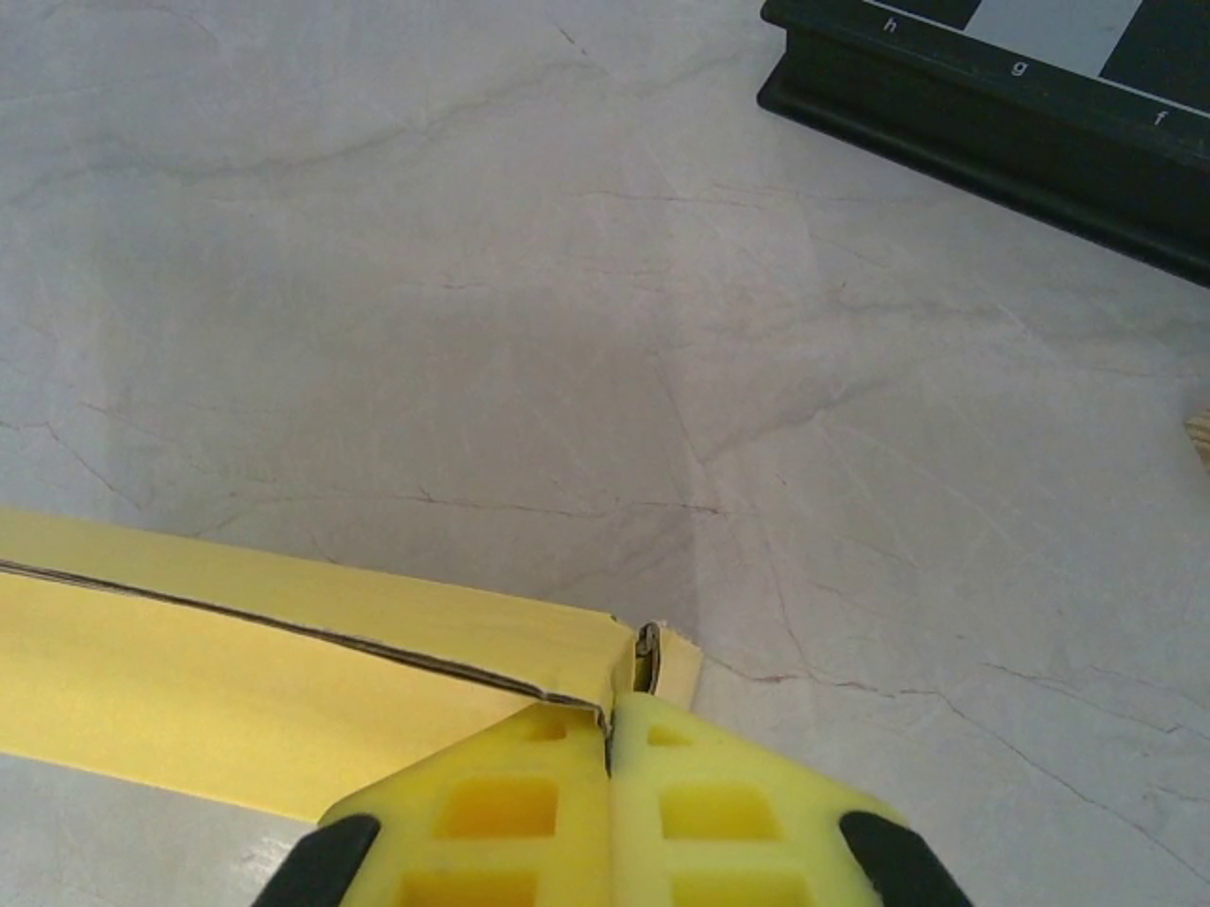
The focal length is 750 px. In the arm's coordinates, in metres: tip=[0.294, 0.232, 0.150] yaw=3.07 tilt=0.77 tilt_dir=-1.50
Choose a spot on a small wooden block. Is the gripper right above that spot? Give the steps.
Small wooden block: pixel (1199, 426)
Going straight down, the gripper lands at: (673, 705)
Offset right in the image ≈ 0.158 m
Offset up in the image ≈ 0.076 m
Image right, in the arm's axes = (cos(yaw), sin(yaw)) = (cos(3.07), sin(3.07)) = (-0.997, 0.072)
Image up, in the arm's axes = (-sin(yaw), cos(yaw)) = (-0.072, -0.997)
Move = offset right · image right + offset up · image up = 0.158 · (-0.997, 0.072) + 0.076 · (-0.072, -0.997) = (-0.163, -0.064) m
Target = tip + move = (0.294, 0.232) + (-0.163, -0.064) = (0.131, 0.168) m
Length of the move = √((-0.163)² + (-0.064)²) = 0.175 m
Lined up (within 0.02 m)? 0.175 ≥ 0.02, so no
